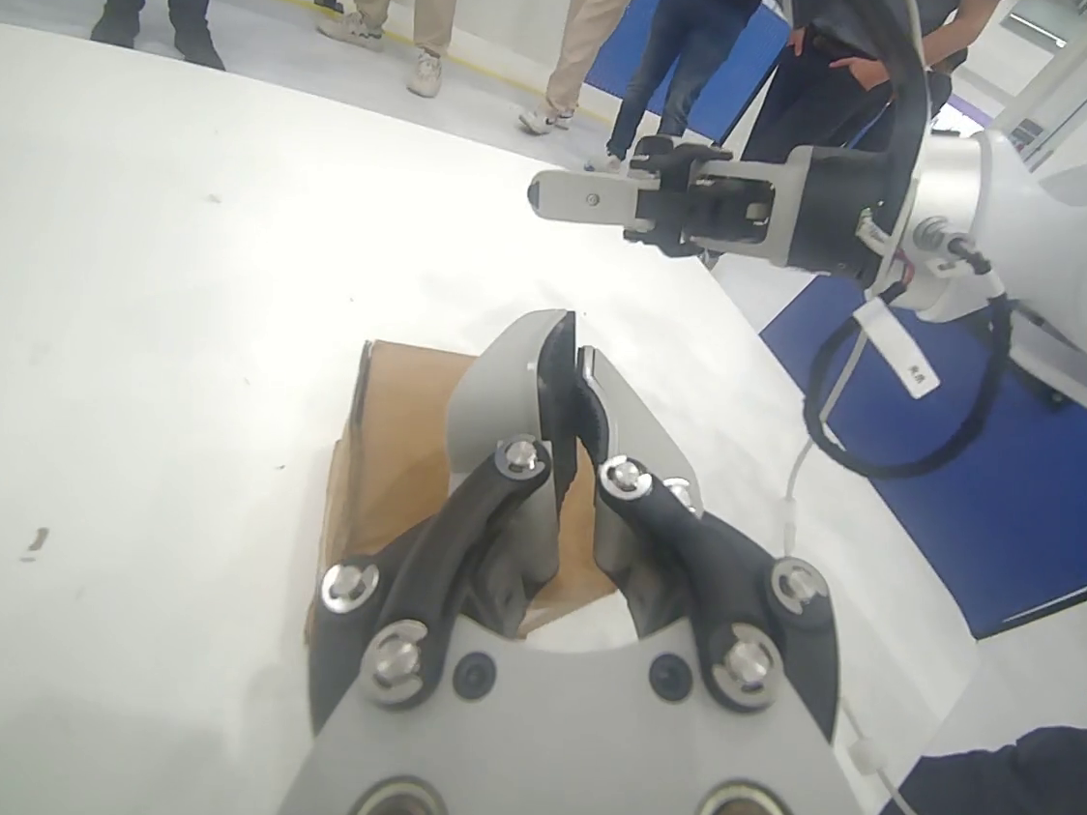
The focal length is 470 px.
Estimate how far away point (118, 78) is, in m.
0.298
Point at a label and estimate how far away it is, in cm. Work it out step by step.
Position in the image: (881, 326)
Edges: (866, 304), (930, 392)
Size in the image = sqrt((930 - 866)**2 + (392 - 304)**2) = 109 px
Physical size ~ 3.6 cm
Distance from the camera = focal length * physical size / size in the image = 470 * 3.6 / 109 = 15.5 cm
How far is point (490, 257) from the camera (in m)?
0.368
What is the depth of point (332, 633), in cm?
6.7
